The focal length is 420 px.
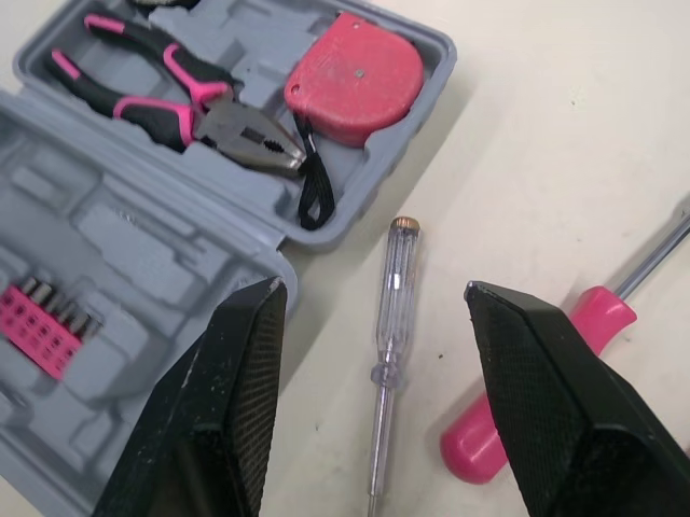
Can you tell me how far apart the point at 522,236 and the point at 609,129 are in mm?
71

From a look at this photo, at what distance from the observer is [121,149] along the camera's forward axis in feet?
0.63

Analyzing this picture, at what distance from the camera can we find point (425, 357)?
0.17m

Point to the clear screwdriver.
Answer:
[387,324]

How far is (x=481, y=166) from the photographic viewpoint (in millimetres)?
191

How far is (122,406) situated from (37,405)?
3.4 centimetres

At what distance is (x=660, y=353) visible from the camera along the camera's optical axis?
0.16 metres

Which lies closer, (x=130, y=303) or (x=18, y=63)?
(x=130, y=303)

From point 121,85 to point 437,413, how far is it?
22.1cm

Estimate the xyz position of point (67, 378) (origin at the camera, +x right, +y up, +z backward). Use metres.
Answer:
(-0.105, -0.044, -0.159)

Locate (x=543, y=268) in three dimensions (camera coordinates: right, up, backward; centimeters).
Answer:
(8.3, -0.3, -17.6)

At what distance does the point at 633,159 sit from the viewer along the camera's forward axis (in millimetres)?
189

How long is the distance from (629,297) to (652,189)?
54 millimetres

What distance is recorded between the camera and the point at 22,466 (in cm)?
14.9

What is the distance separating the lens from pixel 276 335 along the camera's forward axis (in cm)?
9.2

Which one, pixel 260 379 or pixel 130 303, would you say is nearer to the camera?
pixel 260 379

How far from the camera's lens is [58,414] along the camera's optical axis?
6.40 inches

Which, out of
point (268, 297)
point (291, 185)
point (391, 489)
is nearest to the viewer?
point (268, 297)
